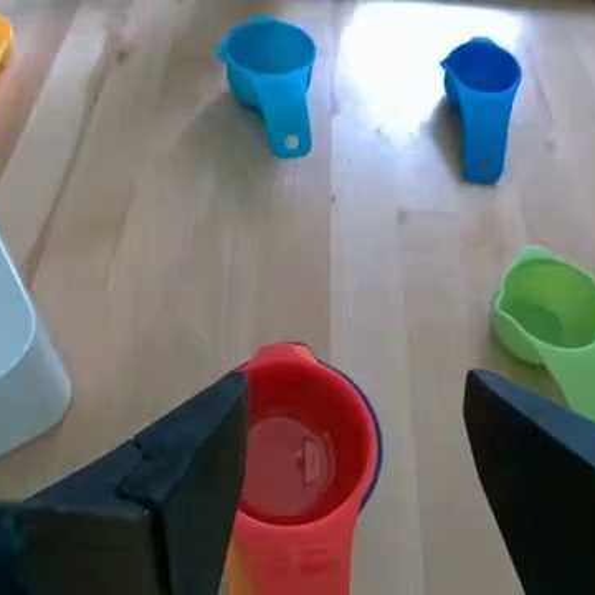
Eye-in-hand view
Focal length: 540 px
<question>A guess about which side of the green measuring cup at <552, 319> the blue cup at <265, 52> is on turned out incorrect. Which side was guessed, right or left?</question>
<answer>right</answer>
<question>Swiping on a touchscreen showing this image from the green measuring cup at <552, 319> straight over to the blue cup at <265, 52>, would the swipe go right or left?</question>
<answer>left</answer>
